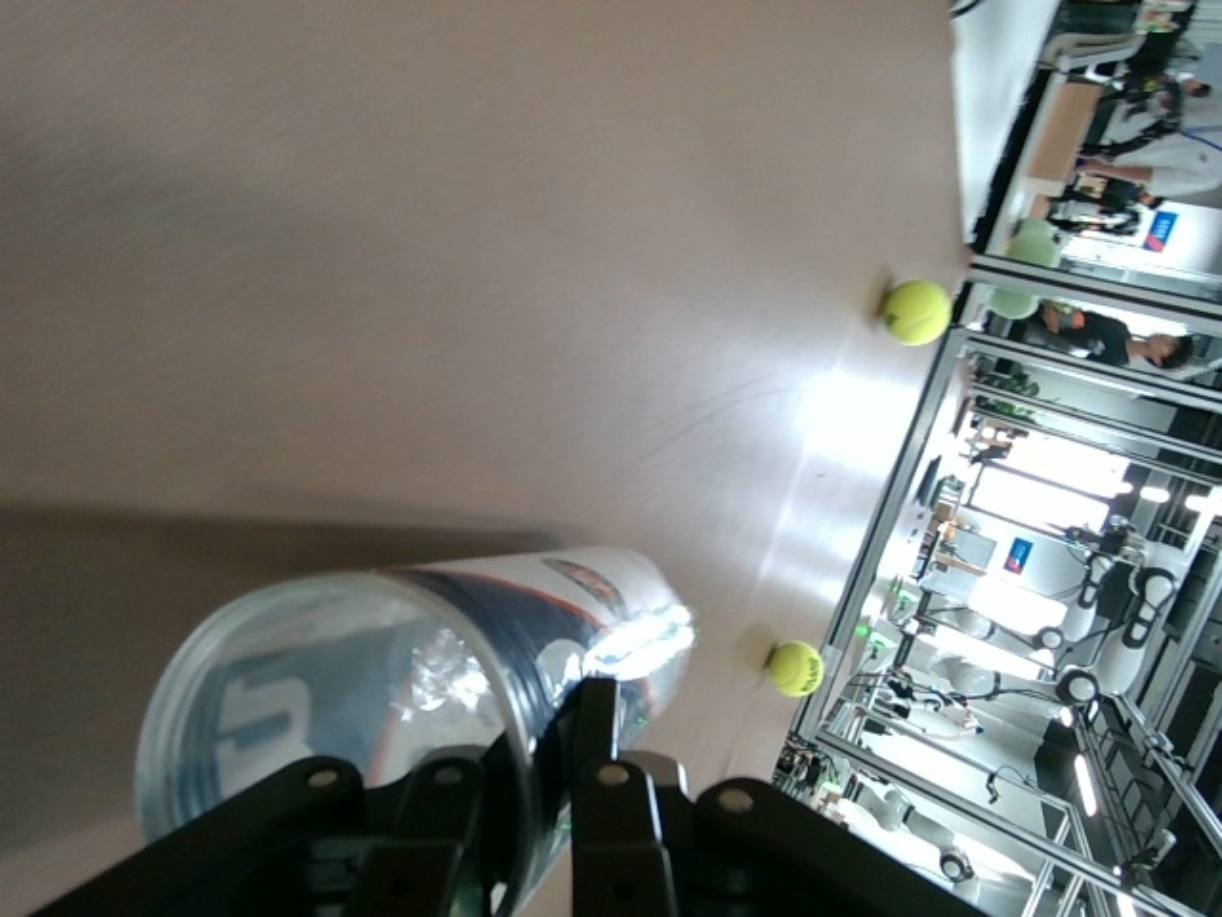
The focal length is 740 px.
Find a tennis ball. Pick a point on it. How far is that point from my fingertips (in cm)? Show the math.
Where the fingertips would meet: at (570, 746), depth ≈ 16.4 cm
Tennis ball: at (795, 663), depth ≈ 91.5 cm
Ahead = object depth - fingertip depth = 91.5 - 16.4 = 75.1 cm
Right of the fingertips ≈ 23.1 cm
Down from the fingertips ≈ 18.2 cm
Total distance = √(ahead² + right² + down²) = √(75.1² + 23.1² + 18.2²) = 80.7 cm
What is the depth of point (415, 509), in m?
0.235
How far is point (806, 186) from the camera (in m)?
0.460
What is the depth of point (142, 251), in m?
0.138
